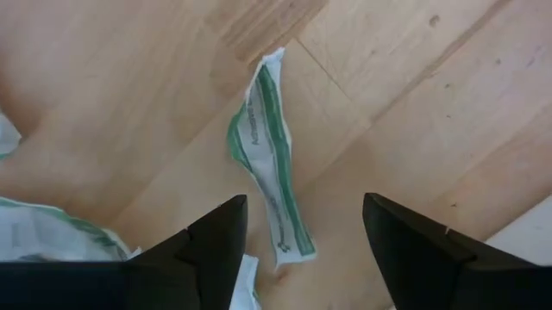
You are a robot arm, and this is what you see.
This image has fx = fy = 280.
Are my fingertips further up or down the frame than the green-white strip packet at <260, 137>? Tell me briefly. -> In the frame, the fingertips appear further down.
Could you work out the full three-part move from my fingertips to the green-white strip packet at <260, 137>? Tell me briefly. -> 1.7 cm to the left, 2.5 cm up and 0.7 cm forward, relative to the hand.
